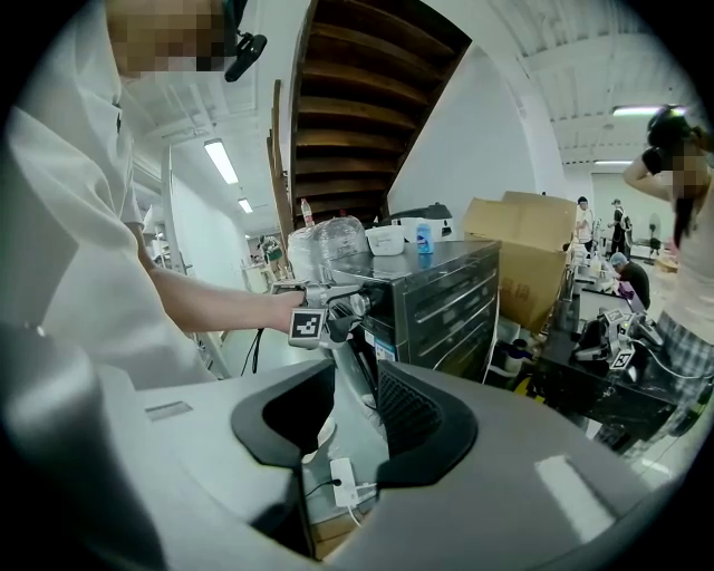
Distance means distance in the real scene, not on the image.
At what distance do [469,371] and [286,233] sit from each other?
206.1 centimetres

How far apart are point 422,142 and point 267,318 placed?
2.100 m

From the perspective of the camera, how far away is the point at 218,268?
2.493 m

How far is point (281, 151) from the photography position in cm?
158.0

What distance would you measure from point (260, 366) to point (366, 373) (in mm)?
1514

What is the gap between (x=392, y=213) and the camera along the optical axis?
2227 millimetres

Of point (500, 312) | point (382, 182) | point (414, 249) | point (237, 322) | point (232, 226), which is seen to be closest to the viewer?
point (237, 322)

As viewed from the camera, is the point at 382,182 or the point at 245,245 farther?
the point at 245,245

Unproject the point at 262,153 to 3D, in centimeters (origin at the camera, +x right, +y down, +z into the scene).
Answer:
(-150.1, -202.3, 207.7)

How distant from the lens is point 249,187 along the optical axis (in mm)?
3056

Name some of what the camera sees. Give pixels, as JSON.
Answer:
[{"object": "cardboard box", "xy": [536, 240]}]

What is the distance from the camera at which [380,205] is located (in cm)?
229.4

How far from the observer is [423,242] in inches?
19.95

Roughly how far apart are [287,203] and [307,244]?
3.415 feet

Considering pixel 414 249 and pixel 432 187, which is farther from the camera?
pixel 432 187

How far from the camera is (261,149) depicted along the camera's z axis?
1.980 meters

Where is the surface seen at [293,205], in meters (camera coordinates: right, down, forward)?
(-0.710, -0.841, 1.723)

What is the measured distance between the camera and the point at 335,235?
3.691 ft
